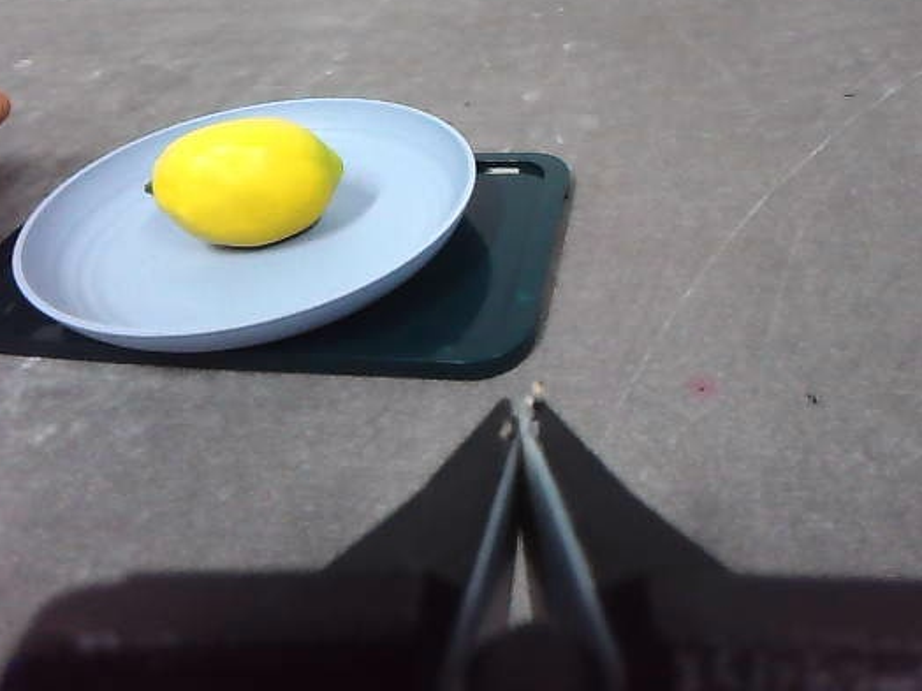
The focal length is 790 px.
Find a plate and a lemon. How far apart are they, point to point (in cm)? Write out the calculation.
Plate: at (106, 264), depth ≈ 35.5 cm
Lemon: at (254, 180), depth ≈ 33.1 cm
Gap in the image plane ≈ 8.1 cm
Depth gap = 35.5 - 33.1 = 2.4 cm
Total distance = sqrt(gap in the image plane^2 + depth gap^2) = sqrt(8.1^2 + 2.4^2) = 8.4 cm
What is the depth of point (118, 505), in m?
0.26
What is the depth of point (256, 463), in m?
0.27
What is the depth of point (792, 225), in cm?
35.4
